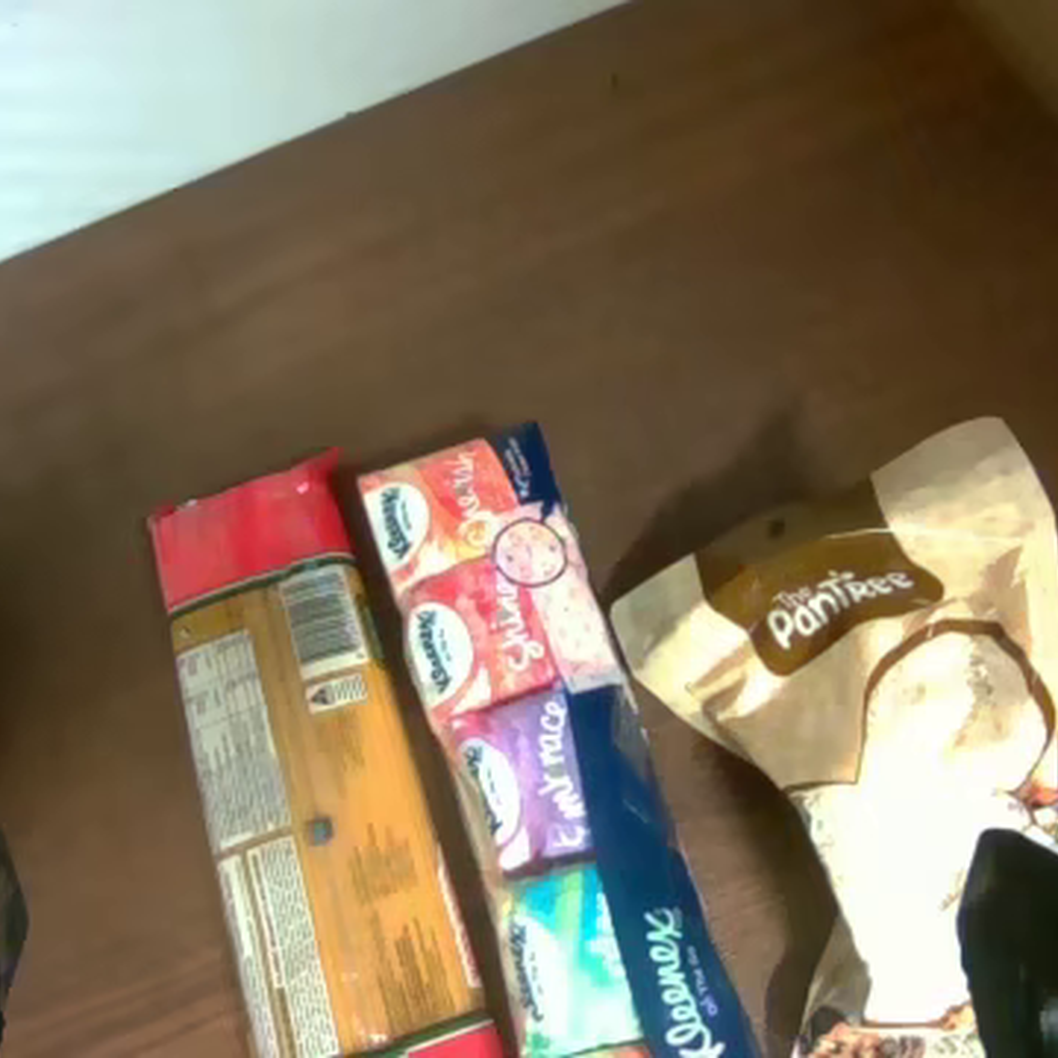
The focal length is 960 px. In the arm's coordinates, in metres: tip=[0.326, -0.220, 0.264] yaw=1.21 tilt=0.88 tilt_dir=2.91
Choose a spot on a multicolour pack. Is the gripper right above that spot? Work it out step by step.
Multicolour pack: pixel (615, 971)
Spot straight below the gripper: (603, 940)
Gap right in the picture ≈ 0.004 m
Gap up in the picture ≈ -0.008 m
Picture right, in the arm's axes = (cos(yaw), sin(yaw)) = (cos(1.21), sin(1.21)) = (0.353, 0.936)
Picture up, in the arm's axes = (-sin(yaw), cos(yaw)) = (-0.936, 0.353)
Move = gap right * picture right + gap up * picture up = 0.004 * (0.353, 0.936) + (-0.008) * (-0.936, 0.353) = (0.009, 0.001) m
Target = tip + move = (0.326, -0.220) + (0.009, 0.001) = (0.335, -0.219) m
Length of the move = sqrt(0.009^2 + 0.001^2) = 0.009 m
Lined up (within 0.02 m)? 0.009 < 0.02, so yes
